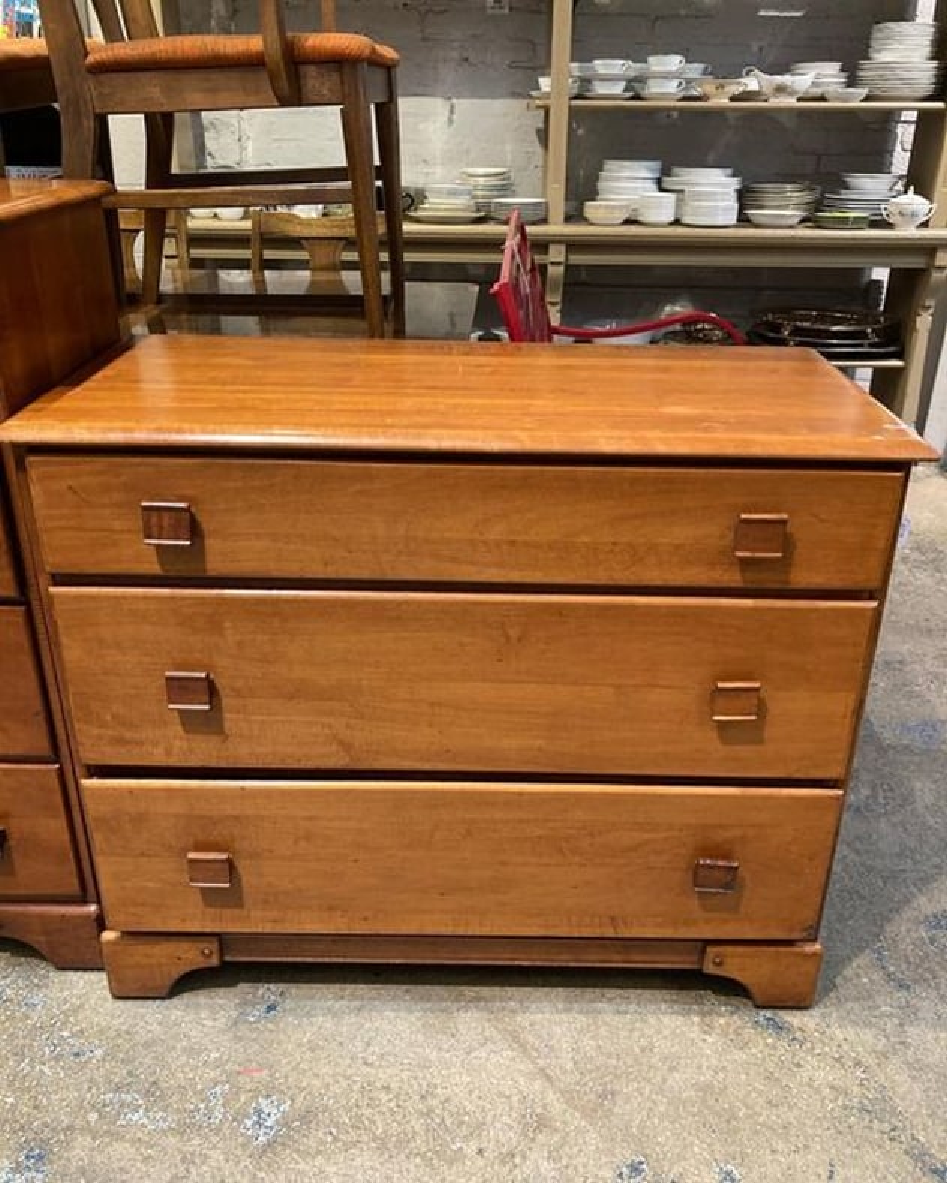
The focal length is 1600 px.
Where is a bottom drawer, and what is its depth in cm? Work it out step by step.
Position in the image: (460, 857)
Edge pixels: (95, 851), (826, 863)
Size in the image = √((826 − 95)² + (863 − 851)²) = 731 px
True size ≈ 96.1 cm
Depth = focal length × true size / size in the image = 1600 × 96.1 / 731 = 210.3 cm
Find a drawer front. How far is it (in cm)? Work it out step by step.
Position in the image: (468, 523)
Edge pixels: (36, 511), (893, 529)
Size in the image = √((893 − 36)² + (529 − 511)²) = 857 px
True size ≈ 105.3 cm
Depth = focal length × true size / size in the image = 1600 × 105.3 / 857 = 196.6 cm
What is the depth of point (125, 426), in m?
1.941
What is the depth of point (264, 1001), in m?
2.162
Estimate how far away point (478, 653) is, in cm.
201.5
